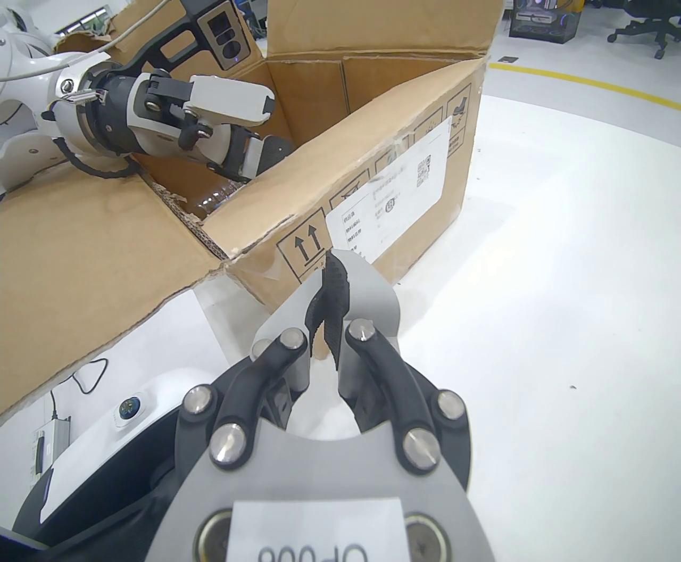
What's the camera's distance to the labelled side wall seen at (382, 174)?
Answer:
16.2 cm.
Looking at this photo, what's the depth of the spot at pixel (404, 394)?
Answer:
6.8 cm.
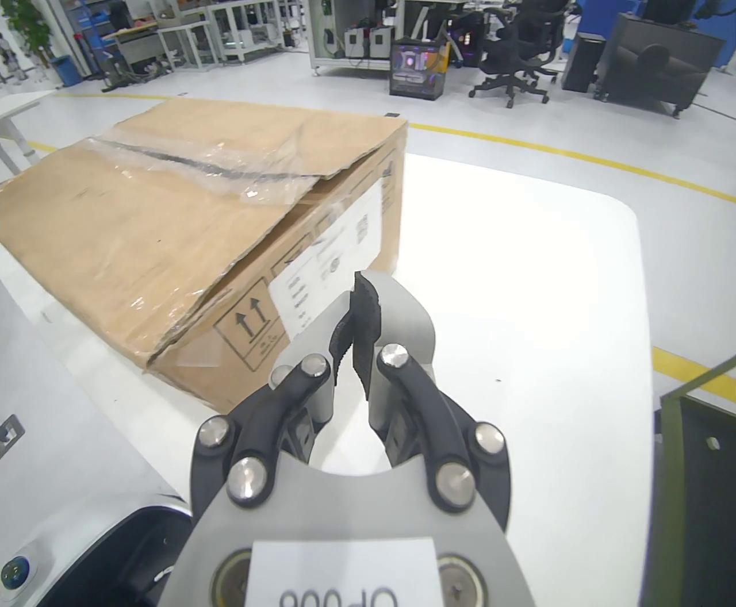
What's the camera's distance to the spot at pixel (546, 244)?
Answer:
34.9 cm.
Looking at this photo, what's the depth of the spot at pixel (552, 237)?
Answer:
35.7 cm.
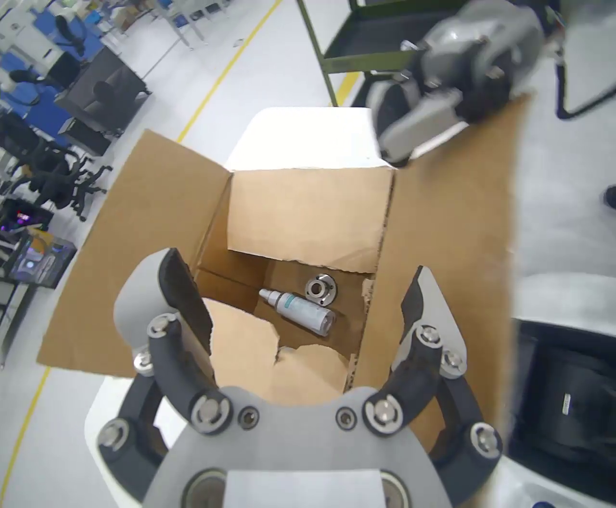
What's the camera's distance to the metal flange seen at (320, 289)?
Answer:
38.3 cm.
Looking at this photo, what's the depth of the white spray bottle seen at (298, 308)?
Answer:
36.3 cm.
